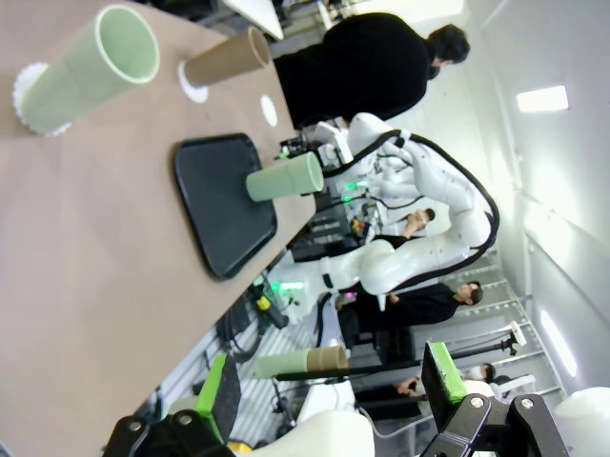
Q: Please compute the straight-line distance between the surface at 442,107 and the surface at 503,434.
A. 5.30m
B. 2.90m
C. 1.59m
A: A
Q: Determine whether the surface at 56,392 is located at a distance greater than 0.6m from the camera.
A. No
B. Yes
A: A
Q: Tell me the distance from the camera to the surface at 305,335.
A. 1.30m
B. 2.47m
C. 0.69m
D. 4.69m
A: A
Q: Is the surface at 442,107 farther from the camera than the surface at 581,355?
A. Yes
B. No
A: A
